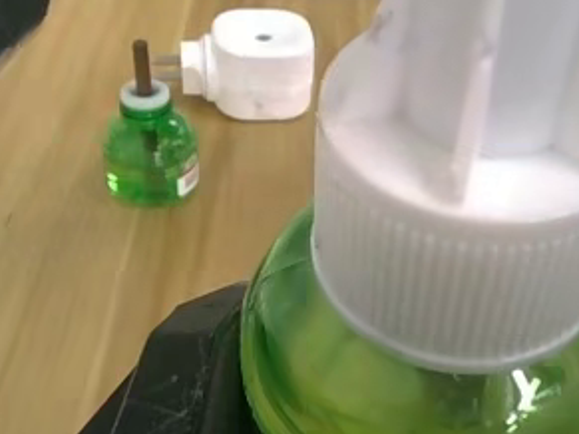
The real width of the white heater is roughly 0.072 metres.
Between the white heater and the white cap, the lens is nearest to the white cap.
